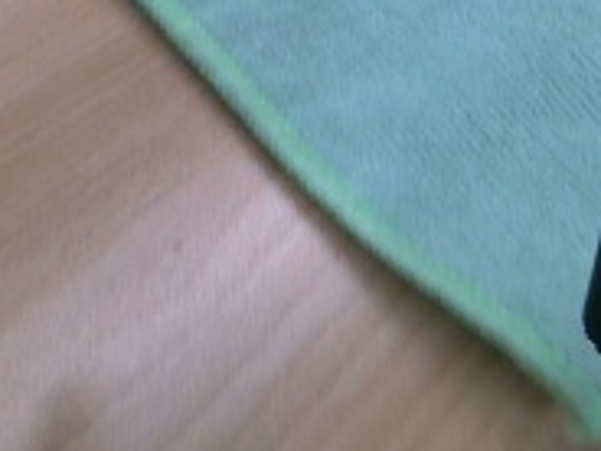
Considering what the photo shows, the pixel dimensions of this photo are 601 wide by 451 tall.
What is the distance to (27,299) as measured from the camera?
0.455ft

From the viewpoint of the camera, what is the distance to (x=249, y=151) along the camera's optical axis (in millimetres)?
158

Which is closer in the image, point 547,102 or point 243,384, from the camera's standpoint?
point 243,384

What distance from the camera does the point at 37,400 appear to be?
13.1cm

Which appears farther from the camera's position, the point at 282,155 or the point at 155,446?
the point at 282,155

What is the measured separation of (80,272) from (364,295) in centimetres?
5.8

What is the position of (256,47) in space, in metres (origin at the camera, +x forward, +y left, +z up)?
(0.170, 0.011, 0.043)

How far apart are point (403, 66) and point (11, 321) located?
10.6 cm

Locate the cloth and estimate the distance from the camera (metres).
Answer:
(534, 27), 0.180 metres

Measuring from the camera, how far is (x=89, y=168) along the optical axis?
0.152 metres

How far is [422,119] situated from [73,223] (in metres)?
0.082

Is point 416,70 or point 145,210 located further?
point 416,70

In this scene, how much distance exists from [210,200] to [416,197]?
0.146 ft

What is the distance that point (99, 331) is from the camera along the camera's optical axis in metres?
0.138

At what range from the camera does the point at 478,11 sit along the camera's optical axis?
181mm

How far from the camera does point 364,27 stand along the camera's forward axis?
0.575ft

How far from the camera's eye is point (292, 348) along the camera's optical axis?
0.462 ft

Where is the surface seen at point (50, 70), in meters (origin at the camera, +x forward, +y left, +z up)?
(0.161, 0.059, 0.037)
